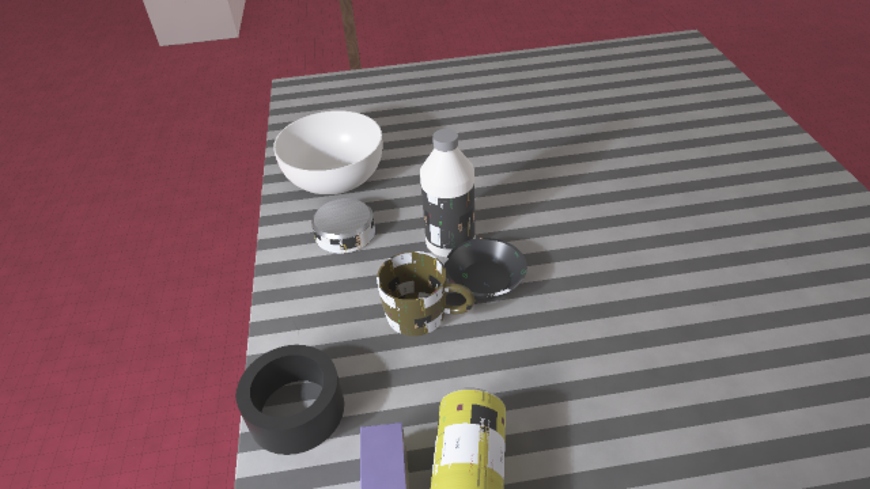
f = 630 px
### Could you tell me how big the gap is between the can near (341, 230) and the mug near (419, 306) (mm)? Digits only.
100

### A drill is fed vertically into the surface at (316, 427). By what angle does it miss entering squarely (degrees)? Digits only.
90

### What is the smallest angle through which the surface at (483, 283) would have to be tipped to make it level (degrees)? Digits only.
0

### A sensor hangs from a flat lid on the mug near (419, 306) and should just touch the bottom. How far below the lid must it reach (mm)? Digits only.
65

